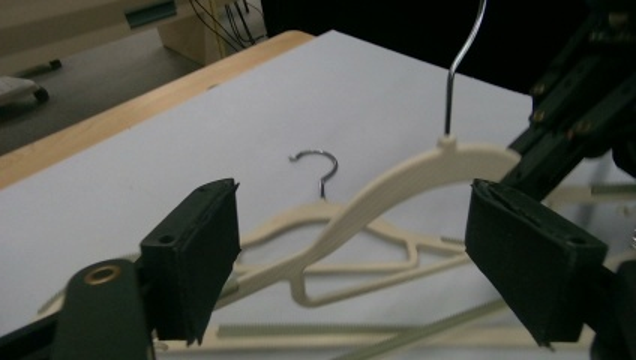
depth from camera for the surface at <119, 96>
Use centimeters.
It's roughly 155.1 cm from the lens.
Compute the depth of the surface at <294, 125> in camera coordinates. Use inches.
Estimated at 16.0 in.
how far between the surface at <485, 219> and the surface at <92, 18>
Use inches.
About 60.0 in.
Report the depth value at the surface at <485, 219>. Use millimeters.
Close to 88 mm.
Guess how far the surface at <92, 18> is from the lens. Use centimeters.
118.1 cm or so.
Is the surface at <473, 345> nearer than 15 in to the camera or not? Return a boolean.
true
